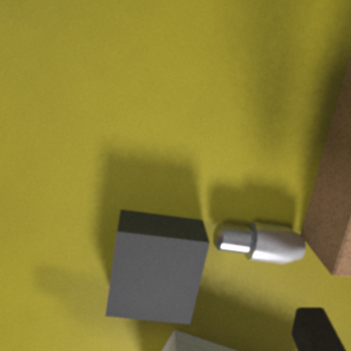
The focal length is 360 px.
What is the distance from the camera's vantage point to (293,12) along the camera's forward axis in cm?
12.2

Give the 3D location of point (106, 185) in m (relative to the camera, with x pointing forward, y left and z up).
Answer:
(0.139, 0.027, -0.004)

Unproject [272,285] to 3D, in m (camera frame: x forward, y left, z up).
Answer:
(0.161, -0.043, -0.049)

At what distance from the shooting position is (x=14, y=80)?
0.123 m

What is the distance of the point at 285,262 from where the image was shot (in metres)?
0.140

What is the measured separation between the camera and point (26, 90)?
12.4 centimetres

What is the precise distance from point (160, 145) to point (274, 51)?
0.051 meters

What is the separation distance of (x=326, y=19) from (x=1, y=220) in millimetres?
139

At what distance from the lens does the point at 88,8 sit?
117 mm

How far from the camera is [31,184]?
0.137 m

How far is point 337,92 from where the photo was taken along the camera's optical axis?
0.132 metres

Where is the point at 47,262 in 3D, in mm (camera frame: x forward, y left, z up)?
(149, 53, -36)

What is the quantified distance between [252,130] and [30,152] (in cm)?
8.2

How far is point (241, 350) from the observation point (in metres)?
0.174

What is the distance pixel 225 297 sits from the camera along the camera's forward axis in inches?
6.37
